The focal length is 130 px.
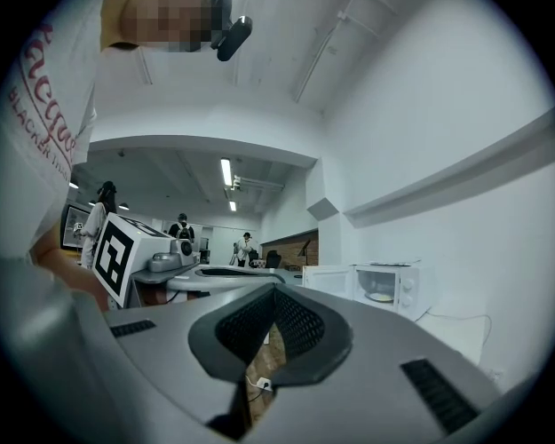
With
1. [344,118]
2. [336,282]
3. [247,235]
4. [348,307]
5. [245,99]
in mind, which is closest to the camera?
[348,307]

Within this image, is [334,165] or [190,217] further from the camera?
[190,217]

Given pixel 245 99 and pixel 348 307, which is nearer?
pixel 348 307

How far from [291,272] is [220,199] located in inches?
191.48

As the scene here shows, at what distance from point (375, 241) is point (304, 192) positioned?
156.5 cm

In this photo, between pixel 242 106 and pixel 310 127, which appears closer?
pixel 242 106

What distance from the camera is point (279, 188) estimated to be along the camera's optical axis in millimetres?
3765

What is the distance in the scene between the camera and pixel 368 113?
0.89 m

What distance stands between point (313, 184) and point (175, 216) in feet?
20.05

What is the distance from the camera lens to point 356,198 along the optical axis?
1081 millimetres

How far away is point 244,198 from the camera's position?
5.31 meters

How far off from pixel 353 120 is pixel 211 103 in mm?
1695

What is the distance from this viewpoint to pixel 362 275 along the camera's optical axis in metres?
0.82

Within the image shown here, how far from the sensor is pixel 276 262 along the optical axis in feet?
10.42

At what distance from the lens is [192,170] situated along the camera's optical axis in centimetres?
376.0

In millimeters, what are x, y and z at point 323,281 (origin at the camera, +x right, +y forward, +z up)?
(278, 748, -358)

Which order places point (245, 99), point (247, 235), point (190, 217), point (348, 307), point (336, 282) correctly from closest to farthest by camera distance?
point (348, 307) → point (336, 282) → point (245, 99) → point (247, 235) → point (190, 217)

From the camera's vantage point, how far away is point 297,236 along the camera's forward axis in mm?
2736

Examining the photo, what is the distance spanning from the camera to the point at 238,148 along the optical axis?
135.2 cm

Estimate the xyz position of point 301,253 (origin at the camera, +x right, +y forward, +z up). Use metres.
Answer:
(0.336, 1.836, -0.444)

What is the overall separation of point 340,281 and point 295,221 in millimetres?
1862

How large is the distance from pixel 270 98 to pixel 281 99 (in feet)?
0.58

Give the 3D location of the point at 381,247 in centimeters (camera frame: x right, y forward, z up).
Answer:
(86.1, 93.8, -21.3)
